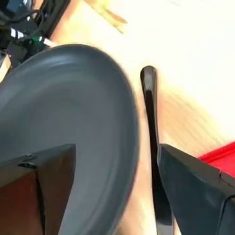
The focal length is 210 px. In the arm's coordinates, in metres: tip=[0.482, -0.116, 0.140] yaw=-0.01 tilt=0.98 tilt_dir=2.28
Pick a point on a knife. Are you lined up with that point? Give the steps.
Knife: at (149, 98)
Spot straight below the gripper: (205, 172)
Gap right in the image ≈ -0.049 m
Gap up in the image ≈ 0.092 m
Image right, in the arm's axes = (cos(yaw), sin(yaw)) = (cos(-0.01), sin(-0.01)) = (1.000, -0.010)
Image up, in the arm's axes = (-sin(yaw), cos(yaw)) = (0.010, 1.000)
Move = gap right * image right + gap up * image up = -0.049 * (1.000, -0.010) + 0.092 * (0.010, 1.000) = (-0.048, 0.092) m
Goal = tip + move = (0.482, -0.116) + (-0.048, 0.092) = (0.434, -0.024) m
Length of the move = sqrt((-0.048)^2 + 0.092^2) = 0.104 m
Lined up (within 0.02 m)? 0.104 >= 0.02, so no
